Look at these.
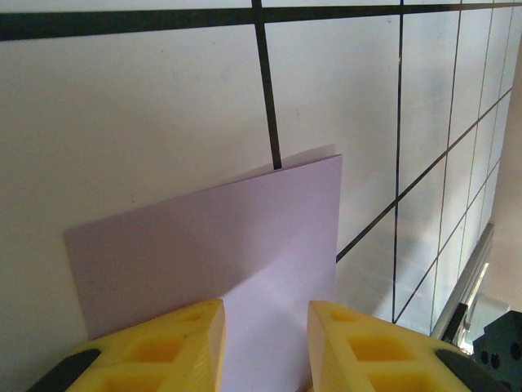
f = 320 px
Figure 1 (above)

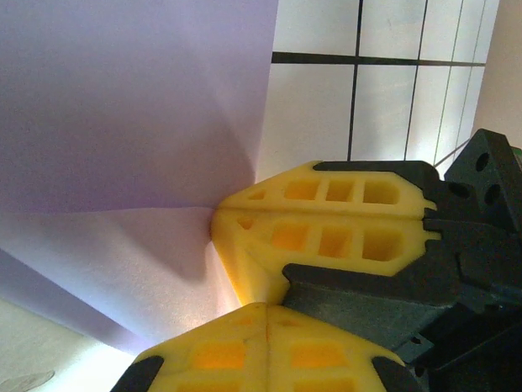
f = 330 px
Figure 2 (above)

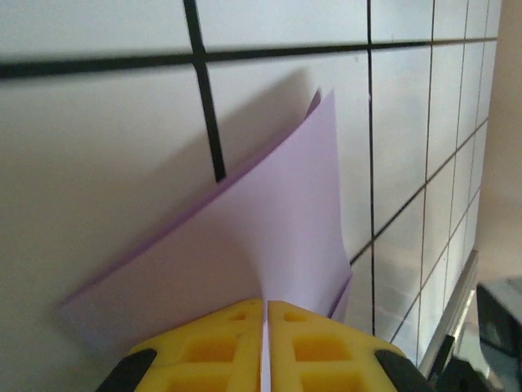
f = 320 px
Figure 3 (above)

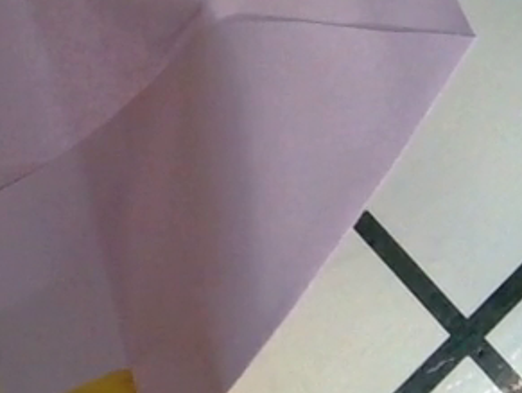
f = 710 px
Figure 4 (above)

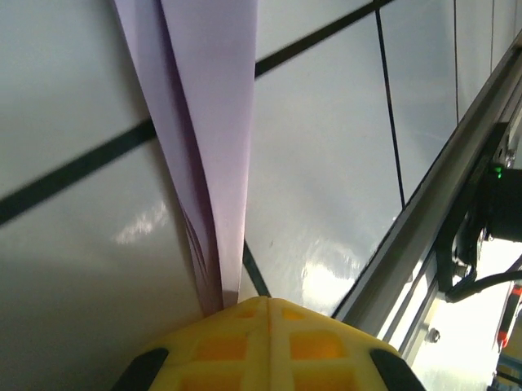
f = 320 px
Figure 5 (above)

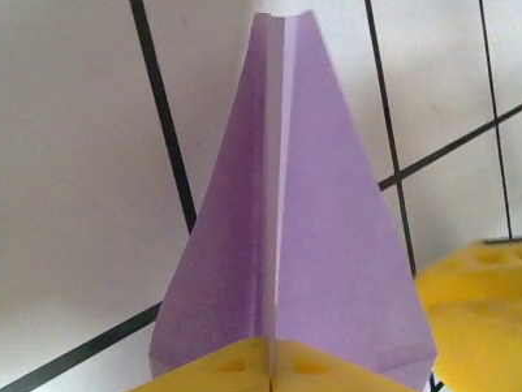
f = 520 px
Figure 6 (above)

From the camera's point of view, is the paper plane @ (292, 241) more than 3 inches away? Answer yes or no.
Yes
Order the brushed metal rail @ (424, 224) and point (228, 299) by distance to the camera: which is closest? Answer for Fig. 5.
Looks like point (228, 299).
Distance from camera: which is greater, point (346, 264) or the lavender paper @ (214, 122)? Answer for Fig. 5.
That would be point (346, 264).
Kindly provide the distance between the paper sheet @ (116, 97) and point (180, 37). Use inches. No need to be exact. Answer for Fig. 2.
~1 inch
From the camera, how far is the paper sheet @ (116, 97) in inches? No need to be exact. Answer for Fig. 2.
It's about 3 inches away.
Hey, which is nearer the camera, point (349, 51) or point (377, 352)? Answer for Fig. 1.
Pretty sure it's point (377, 352).
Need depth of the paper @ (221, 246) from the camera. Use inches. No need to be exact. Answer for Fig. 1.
It's 4 inches away.
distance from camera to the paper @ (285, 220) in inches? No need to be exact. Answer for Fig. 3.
Close to 4 inches.
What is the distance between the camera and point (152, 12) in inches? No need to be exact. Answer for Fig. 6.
It's about 5 inches away.
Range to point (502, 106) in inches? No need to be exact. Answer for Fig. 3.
Its depth is about 19 inches.
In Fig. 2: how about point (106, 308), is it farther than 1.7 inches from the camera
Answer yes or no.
Yes
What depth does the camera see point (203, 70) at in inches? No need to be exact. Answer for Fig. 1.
About 3 inches.
